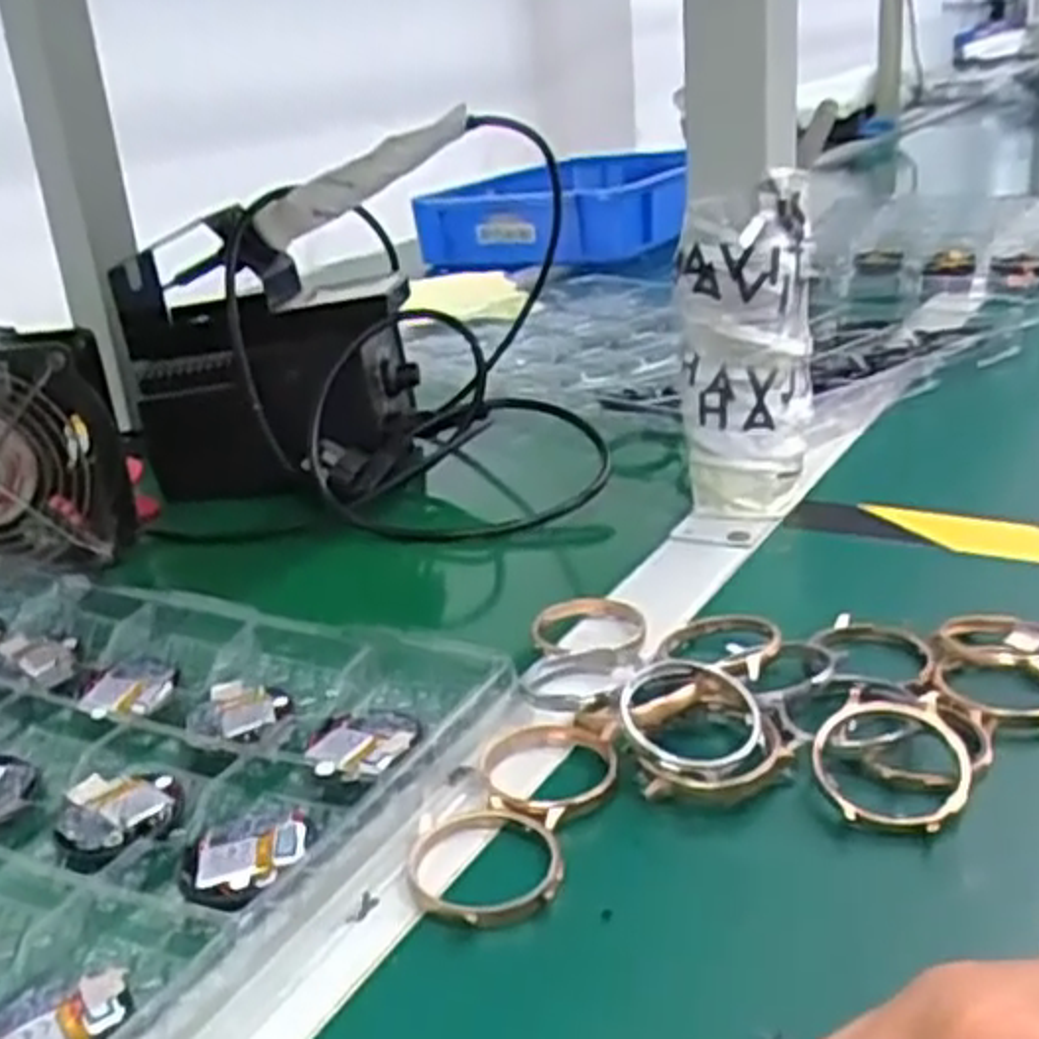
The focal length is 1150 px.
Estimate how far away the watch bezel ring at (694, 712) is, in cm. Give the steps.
Opposite edges: (621, 733), (779, 733)
Real size ≈ 5.2 cm
Size in pixels = 779 - 621 = 158 px
Distance from the camera = focal length · real size / size in pixels = 1150 · 5.2 / 158 = 37.8 cm
